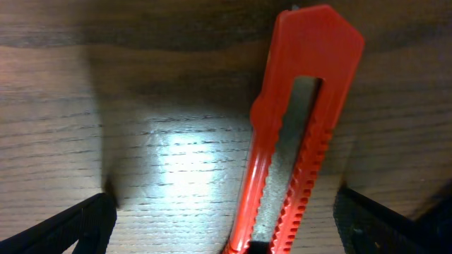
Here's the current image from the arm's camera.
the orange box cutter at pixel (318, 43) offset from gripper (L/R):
2.6 cm to the right.
